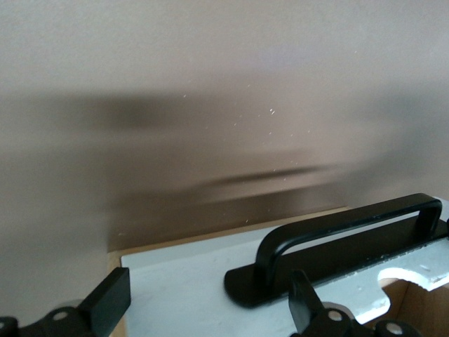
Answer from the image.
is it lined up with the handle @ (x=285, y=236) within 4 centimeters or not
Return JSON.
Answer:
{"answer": false}
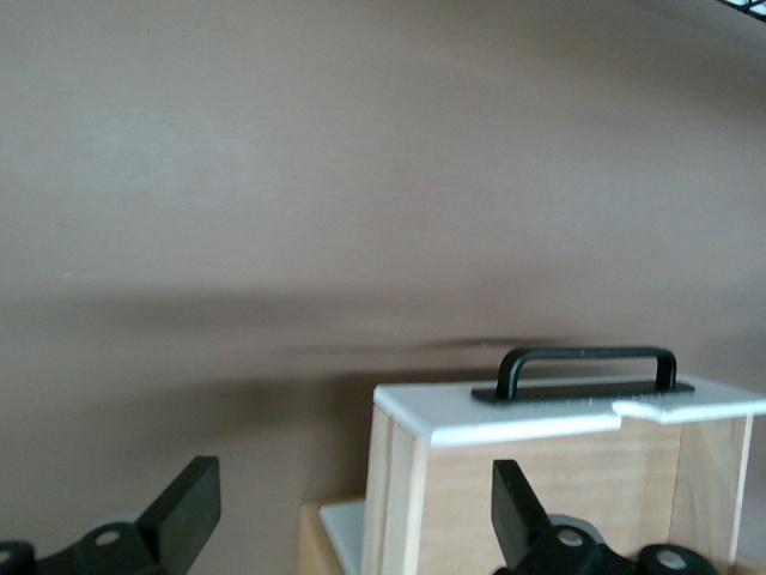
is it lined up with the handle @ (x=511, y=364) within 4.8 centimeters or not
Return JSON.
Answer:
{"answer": false}
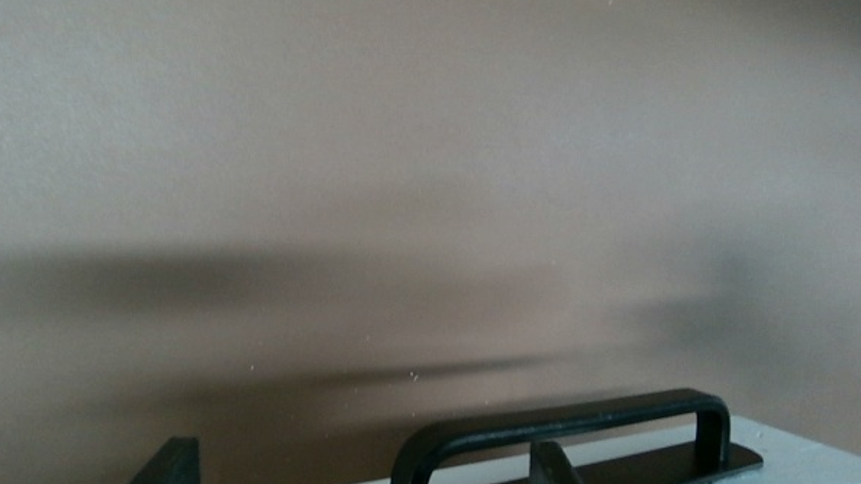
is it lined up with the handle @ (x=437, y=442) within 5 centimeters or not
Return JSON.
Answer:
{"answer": true}
